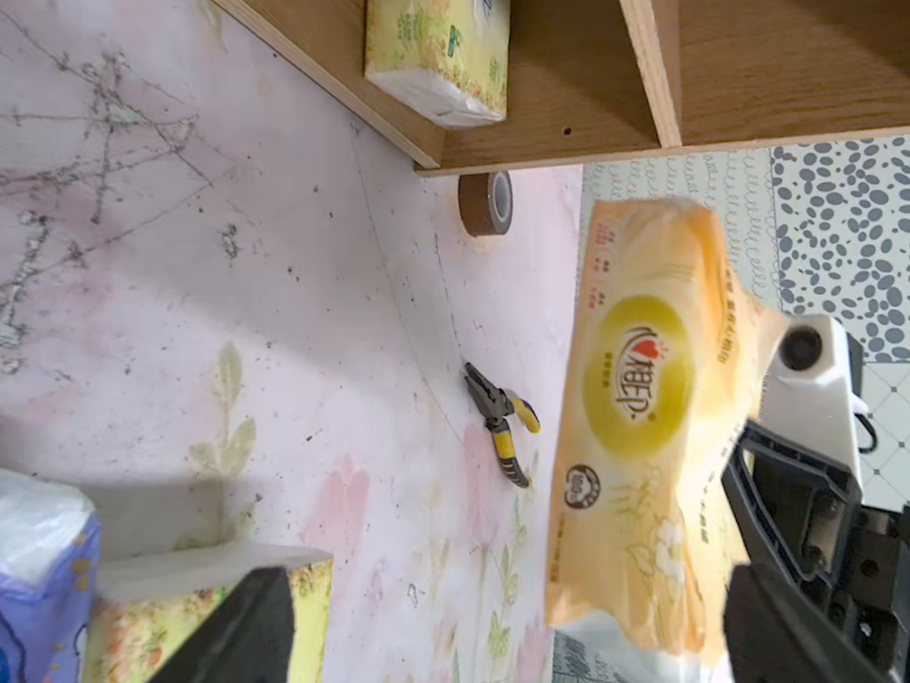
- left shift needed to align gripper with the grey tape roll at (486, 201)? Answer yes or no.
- yes
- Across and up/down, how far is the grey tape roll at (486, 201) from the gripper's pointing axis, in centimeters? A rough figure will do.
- 2cm left and 9cm down
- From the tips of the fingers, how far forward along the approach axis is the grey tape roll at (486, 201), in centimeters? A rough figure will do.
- 38cm
